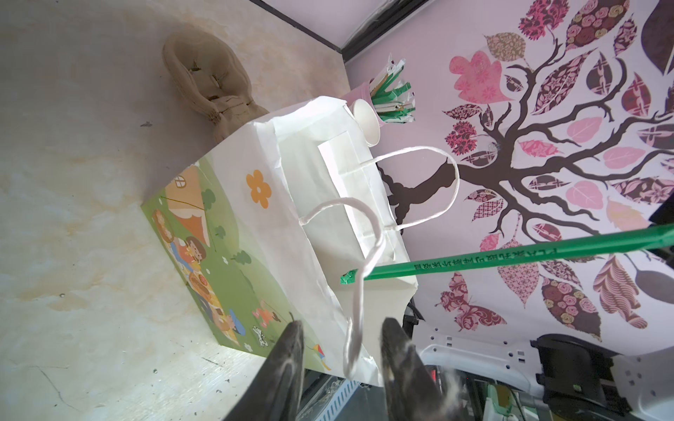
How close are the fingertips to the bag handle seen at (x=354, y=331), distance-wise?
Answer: 0.9 cm.
